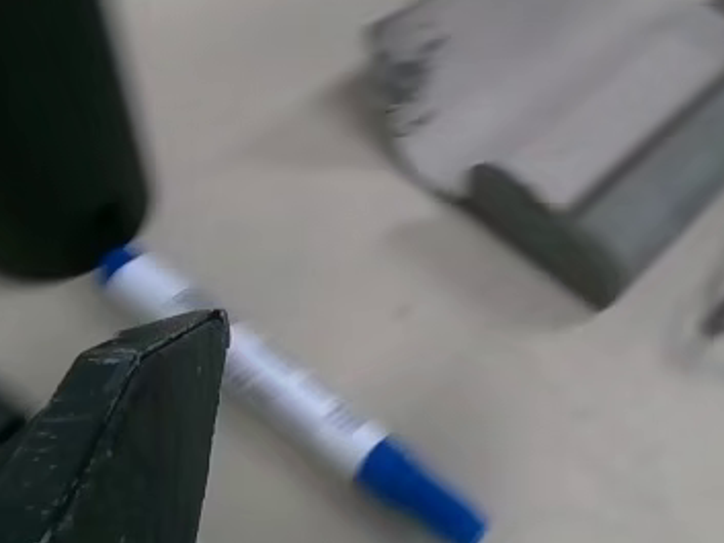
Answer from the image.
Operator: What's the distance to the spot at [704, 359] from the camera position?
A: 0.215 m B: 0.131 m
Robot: A
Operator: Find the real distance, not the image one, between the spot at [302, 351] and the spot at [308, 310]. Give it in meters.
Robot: 0.014 m
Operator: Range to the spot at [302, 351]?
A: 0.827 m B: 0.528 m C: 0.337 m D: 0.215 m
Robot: D
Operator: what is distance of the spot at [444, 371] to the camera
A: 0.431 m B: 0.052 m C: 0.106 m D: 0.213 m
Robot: D
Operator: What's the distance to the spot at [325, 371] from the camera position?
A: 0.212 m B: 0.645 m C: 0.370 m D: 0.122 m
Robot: A
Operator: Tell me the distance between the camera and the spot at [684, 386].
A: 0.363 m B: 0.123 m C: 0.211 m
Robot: C
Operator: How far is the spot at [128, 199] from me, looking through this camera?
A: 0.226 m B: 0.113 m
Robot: A
